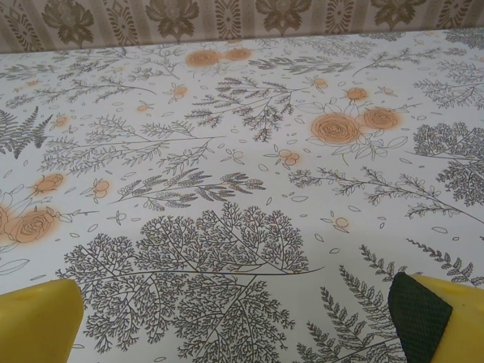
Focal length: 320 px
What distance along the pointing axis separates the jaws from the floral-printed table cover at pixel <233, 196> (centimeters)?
Estimated 12.8 cm.

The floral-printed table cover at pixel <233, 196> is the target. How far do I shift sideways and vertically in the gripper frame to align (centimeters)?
Shift 0.1 cm left and 4.0 cm down.

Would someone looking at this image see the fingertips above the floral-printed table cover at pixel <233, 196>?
No.

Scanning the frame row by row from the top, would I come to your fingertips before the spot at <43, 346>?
Yes.

